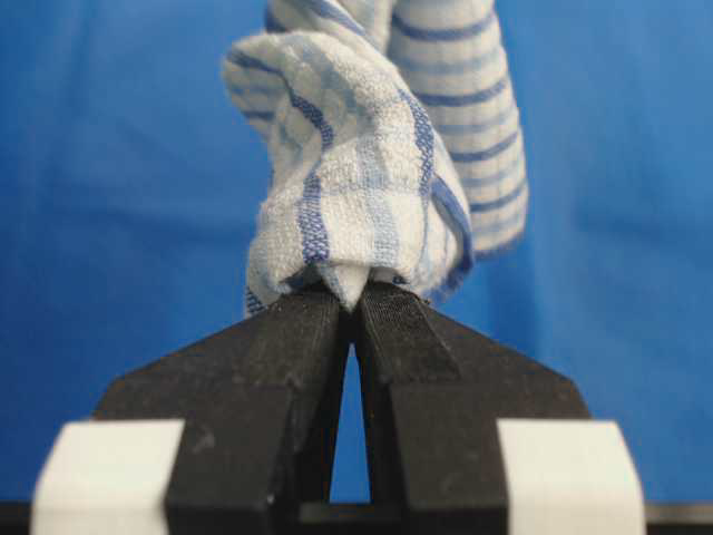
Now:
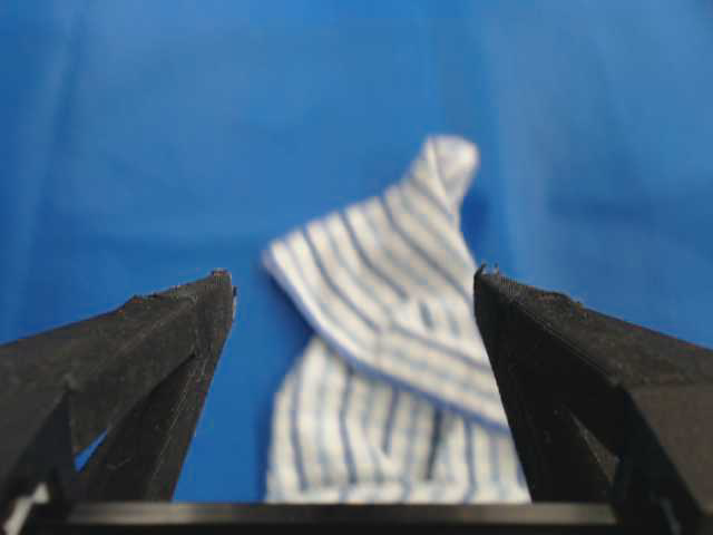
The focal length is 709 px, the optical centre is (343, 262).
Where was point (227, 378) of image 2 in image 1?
hidden
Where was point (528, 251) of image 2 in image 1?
[550, 266]
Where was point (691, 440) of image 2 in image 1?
on the gripper
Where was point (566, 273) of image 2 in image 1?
[587, 292]
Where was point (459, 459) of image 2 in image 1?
hidden
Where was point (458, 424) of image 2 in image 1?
hidden
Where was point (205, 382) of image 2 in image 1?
on the gripper
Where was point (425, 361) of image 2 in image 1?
hidden
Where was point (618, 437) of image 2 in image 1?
on the gripper
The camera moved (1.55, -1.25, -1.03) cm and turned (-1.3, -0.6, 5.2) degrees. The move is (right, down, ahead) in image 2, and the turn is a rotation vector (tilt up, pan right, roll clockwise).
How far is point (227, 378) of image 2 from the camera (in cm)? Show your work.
Same point in image 1: hidden, so can't triangulate
Depth by eye ≈ 42.1 cm
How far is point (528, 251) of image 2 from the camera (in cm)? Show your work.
Same point in image 1: (550, 266)
Lens distortion: small
With the camera's turn undone = (550, 266) rotated by (1.3, 0.6, -5.2) degrees = (557, 231)
Shift in x = 557 − 528 = 29 px
Pixels from centre = 557 − 343 = 214 px
Depth = (focal length × move right − pixels from centre × move ahead) ÷ shift = (709 × 1.55 − 214 × (-1.03)) ÷ 29 = (1098.95 − (-220.42)) ÷ 29 = 1319.37 ÷ 29 = 45.5 cm
